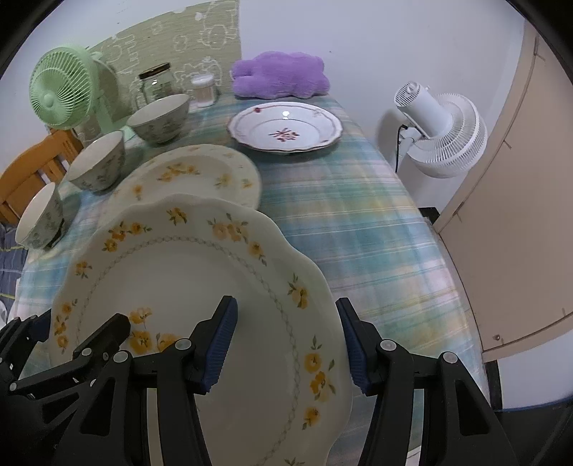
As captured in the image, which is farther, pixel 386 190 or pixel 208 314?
pixel 386 190

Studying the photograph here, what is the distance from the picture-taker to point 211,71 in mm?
404

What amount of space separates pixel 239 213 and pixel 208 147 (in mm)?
196

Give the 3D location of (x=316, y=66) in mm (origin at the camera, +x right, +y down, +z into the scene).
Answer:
(73, -416, 387)

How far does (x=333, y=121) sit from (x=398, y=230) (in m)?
0.205

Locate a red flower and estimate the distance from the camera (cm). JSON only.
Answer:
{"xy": [287, 129], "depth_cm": 33.5}

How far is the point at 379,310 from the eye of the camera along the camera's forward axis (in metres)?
0.186

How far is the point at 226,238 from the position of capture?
0.132 meters

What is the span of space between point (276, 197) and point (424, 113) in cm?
46.1

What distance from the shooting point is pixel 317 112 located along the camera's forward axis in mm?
333

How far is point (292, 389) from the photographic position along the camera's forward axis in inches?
3.78

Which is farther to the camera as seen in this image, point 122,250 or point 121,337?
point 122,250

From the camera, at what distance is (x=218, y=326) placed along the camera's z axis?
0.089 meters

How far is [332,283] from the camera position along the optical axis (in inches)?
7.92

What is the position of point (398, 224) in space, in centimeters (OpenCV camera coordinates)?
(13.5, -2.5, 23.7)

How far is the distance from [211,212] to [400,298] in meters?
0.185

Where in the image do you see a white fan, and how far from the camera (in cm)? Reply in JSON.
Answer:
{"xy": [441, 133], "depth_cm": 41.9}

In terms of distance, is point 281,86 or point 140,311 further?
point 281,86

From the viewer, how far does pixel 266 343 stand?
0.362ft
